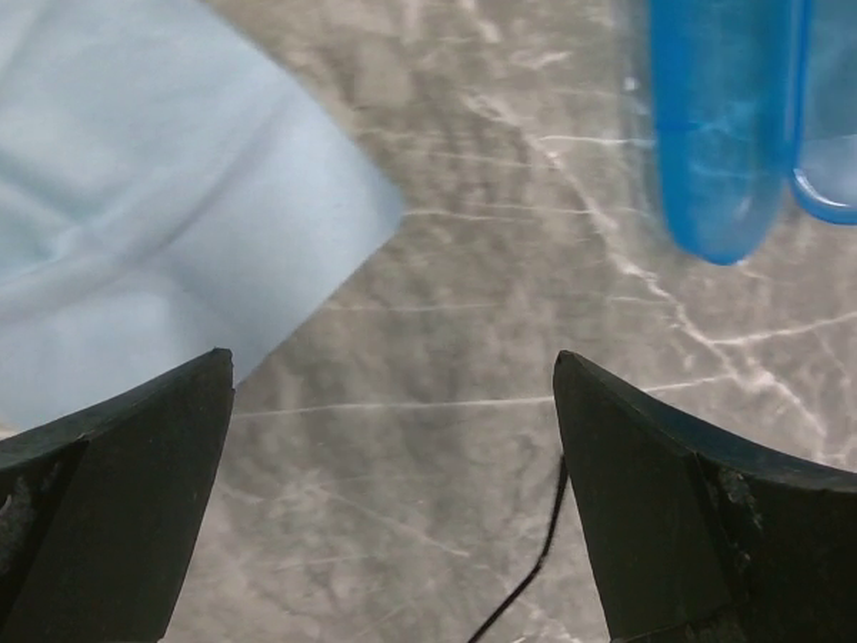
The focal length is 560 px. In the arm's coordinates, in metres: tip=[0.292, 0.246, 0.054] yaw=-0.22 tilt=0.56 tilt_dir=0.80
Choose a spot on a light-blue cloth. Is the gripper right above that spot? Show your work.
Light-blue cloth: at (157, 203)
Where the gripper would land: (354, 301)
Gap right in the image ≈ -0.055 m
Gap up in the image ≈ 0.038 m
Image right, in the arm's axes = (cos(yaw), sin(yaw)) = (cos(-0.22), sin(-0.22)) = (0.976, -0.218)
Image up, in the arm's axes = (-sin(yaw), cos(yaw)) = (0.218, 0.976)
Move = gap right × image right + gap up × image up = -0.055 × (0.976, -0.218) + 0.038 × (0.218, 0.976) = (-0.045, 0.049) m
Goal = tip + move = (0.292, 0.246) + (-0.045, 0.049) = (0.247, 0.295) m
Distance to move = √((-0.045)² + 0.049²) = 0.067 m
Lined up (within 0.02 m)? 0.067 ≥ 0.02, so no
